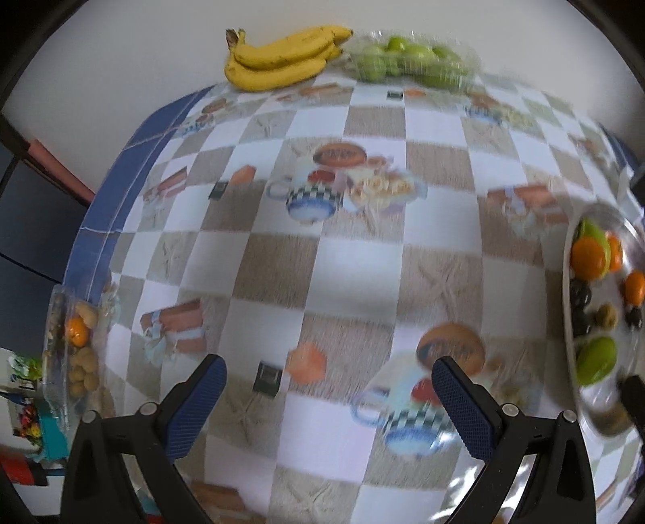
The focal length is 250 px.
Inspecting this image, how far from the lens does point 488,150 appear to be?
0.638ft

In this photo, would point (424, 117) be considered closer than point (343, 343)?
No

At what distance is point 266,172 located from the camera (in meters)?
0.235

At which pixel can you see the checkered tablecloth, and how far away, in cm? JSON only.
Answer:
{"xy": [322, 250], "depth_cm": 19.8}

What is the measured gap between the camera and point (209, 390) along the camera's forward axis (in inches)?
3.37

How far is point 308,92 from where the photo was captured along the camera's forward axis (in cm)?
27.4

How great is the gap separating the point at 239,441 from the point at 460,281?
0.215 meters

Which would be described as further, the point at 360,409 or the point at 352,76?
the point at 352,76

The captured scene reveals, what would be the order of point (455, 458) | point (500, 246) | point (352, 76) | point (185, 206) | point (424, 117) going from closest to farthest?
1. point (455, 458)
2. point (500, 246)
3. point (424, 117)
4. point (185, 206)
5. point (352, 76)

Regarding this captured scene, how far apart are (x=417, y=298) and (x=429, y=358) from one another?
0.144 feet

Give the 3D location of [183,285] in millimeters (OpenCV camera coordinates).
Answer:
(-142, 2, 216)

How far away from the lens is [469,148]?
0.654 feet

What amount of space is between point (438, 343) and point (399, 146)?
18.9cm

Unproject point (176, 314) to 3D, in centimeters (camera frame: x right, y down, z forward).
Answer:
(-14.7, 3.0, 20.8)

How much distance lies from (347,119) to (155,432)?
1.018 feet

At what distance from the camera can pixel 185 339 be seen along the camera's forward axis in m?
0.198

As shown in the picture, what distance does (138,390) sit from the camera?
193mm

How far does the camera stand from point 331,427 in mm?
154
